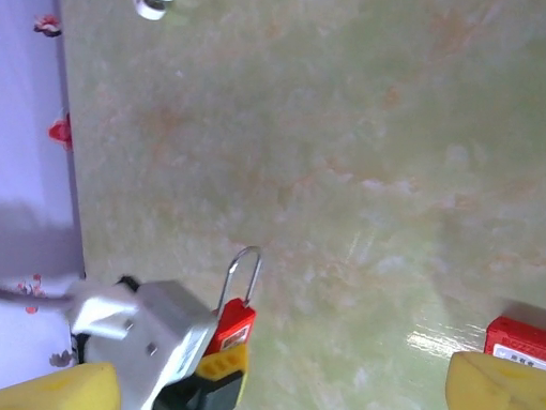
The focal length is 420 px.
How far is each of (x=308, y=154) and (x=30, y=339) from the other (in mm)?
665

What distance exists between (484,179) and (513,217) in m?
0.026

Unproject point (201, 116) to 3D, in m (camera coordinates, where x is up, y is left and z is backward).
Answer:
(0.086, 0.069, -0.407)

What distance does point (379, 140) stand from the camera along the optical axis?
27.5cm

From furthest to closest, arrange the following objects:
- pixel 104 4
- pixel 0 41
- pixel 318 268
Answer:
pixel 0 41, pixel 104 4, pixel 318 268

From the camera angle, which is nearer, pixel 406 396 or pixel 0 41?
pixel 406 396

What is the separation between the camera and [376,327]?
29.2cm

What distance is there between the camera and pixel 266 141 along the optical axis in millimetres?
350

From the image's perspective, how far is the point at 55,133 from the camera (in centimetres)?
72.3

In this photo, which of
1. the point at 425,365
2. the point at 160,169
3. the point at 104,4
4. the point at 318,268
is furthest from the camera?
the point at 104,4

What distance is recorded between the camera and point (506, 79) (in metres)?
0.218

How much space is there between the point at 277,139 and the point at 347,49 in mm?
89

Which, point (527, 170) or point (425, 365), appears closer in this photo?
point (527, 170)

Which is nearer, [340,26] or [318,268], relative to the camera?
[340,26]

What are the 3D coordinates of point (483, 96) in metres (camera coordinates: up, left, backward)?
(0.059, -0.115, -0.227)

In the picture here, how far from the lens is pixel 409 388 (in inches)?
10.95

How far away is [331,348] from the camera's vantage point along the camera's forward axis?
1.061 ft

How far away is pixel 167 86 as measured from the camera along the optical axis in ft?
1.458

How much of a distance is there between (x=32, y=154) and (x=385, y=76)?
0.646m

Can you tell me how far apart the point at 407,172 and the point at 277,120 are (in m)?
0.119

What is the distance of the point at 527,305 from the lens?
22.2cm

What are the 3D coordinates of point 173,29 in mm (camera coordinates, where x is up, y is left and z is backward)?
(178, 100, -424)

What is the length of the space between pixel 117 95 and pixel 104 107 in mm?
41
